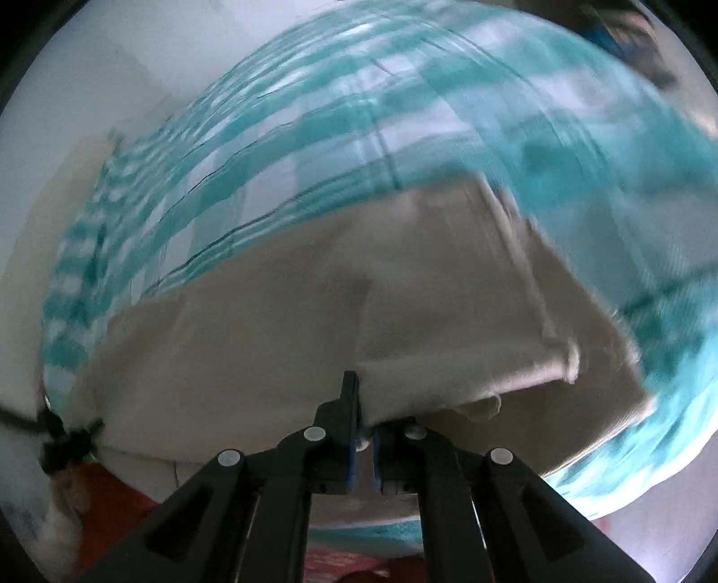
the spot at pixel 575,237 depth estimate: 12.6 centimetres
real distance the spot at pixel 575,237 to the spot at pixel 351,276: 14.3 centimetres
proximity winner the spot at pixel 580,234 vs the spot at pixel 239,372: the spot at pixel 580,234
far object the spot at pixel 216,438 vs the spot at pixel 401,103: the spot at pixel 401,103
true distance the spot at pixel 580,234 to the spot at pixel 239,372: 24.4 centimetres
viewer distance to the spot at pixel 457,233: 15.4 centimetres
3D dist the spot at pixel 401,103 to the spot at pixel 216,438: 36.1 centimetres
